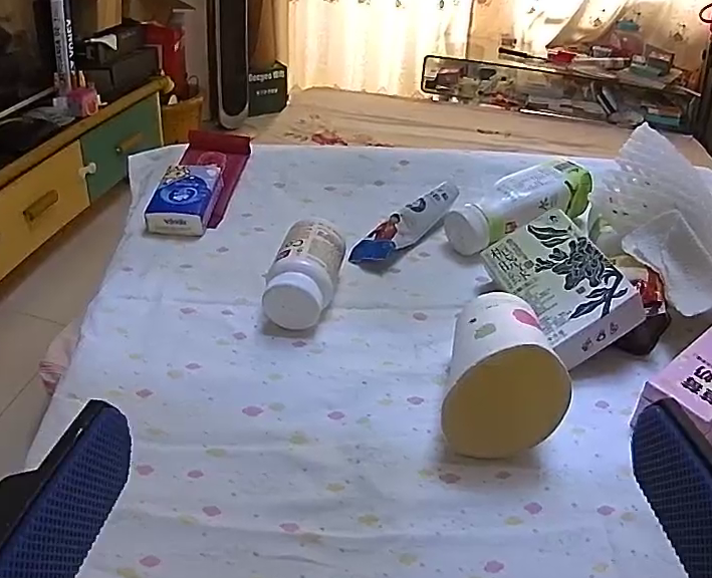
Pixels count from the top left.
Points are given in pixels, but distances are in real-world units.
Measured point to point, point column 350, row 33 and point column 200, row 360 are 9.1 ft apart.
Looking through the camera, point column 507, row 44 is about 9.0 ft away.
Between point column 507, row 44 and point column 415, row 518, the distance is 9.4 ft.
